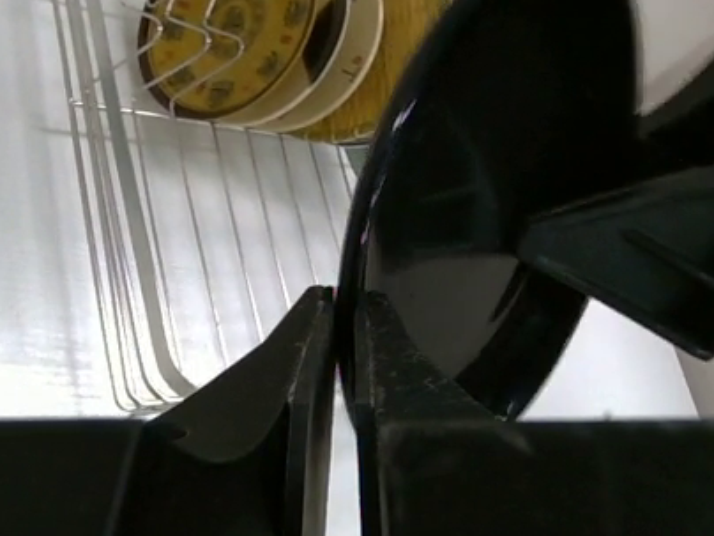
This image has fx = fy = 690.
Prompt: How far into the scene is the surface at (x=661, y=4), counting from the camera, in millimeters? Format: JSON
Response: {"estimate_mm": 852}

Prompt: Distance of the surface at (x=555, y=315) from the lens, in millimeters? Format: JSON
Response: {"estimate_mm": 238}

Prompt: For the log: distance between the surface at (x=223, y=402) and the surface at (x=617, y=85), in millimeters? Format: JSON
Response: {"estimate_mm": 170}

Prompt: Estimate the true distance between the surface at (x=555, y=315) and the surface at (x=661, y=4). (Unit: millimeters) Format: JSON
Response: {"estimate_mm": 778}

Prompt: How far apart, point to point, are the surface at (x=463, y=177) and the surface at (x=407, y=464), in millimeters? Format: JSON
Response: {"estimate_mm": 151}

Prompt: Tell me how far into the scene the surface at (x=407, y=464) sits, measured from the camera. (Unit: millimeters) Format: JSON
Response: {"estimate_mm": 34}

